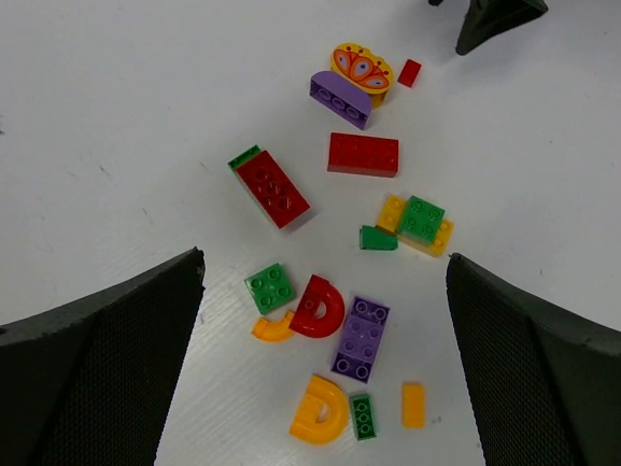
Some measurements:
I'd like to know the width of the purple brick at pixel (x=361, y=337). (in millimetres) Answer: The physical width of the purple brick at pixel (x=361, y=337) comes out to 32 millimetres.
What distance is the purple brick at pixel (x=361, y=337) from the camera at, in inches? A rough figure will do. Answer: The distance between the lens and the purple brick at pixel (x=361, y=337) is 13 inches.
